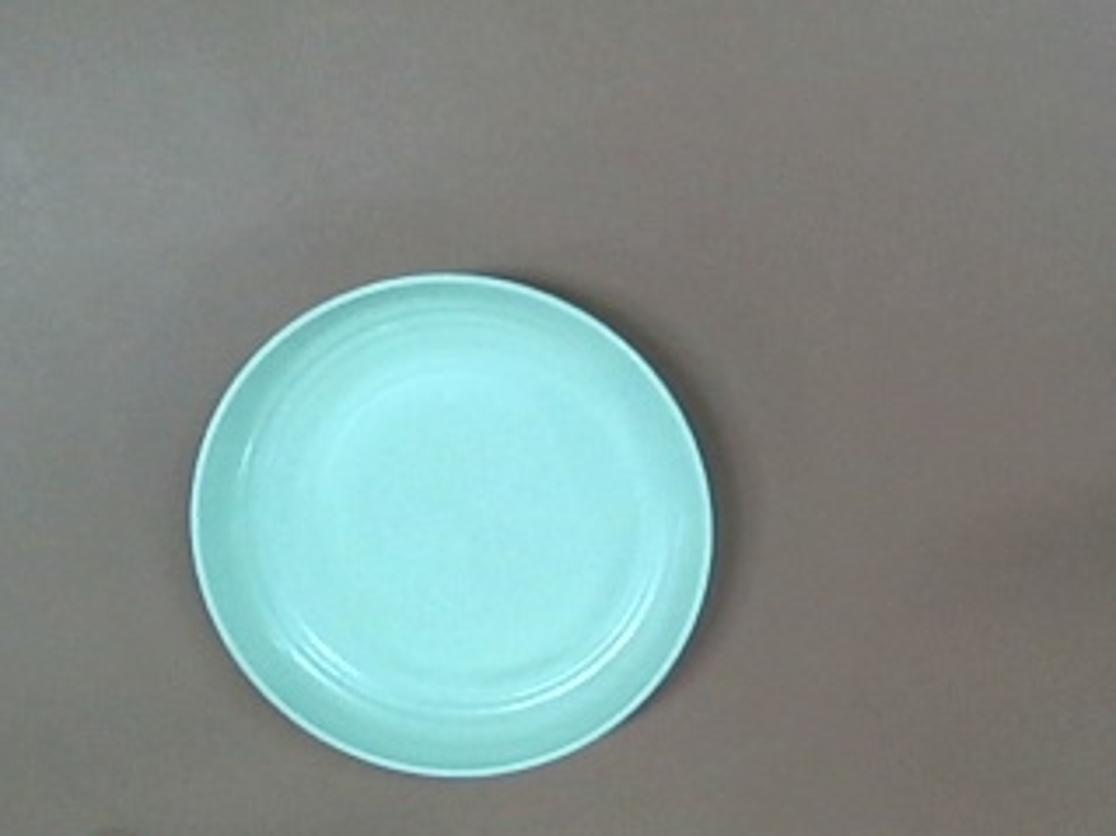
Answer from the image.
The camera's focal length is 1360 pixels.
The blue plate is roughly 199 mm across.
